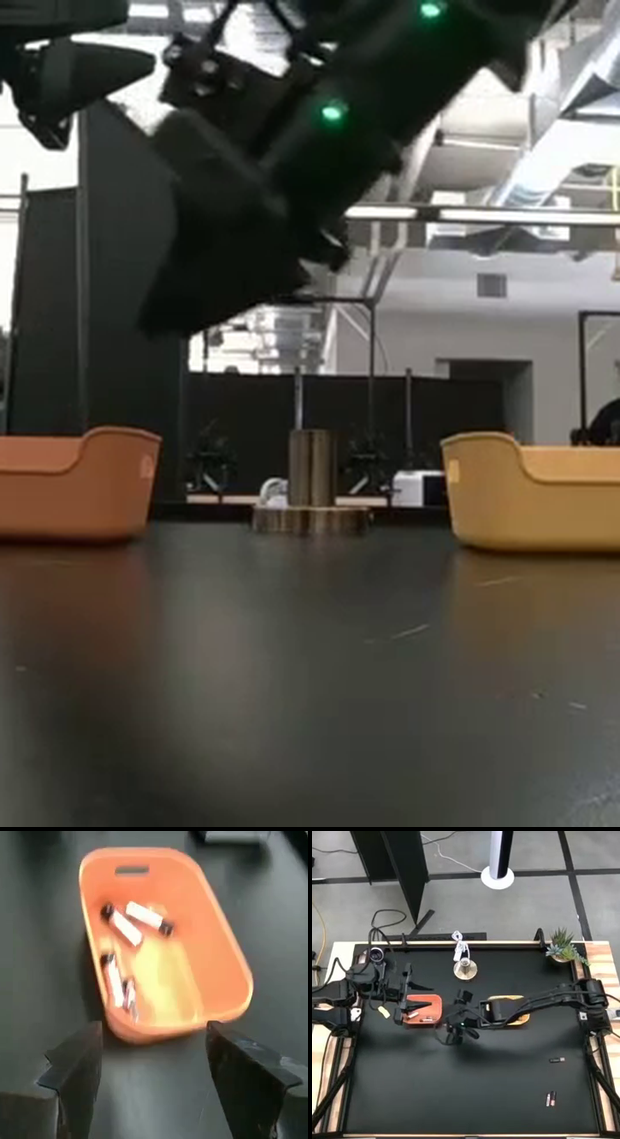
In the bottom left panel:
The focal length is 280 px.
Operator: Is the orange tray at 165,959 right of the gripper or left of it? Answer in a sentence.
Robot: That's right.
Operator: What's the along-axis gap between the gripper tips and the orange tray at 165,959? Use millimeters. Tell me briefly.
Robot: Around 163 mm to go.
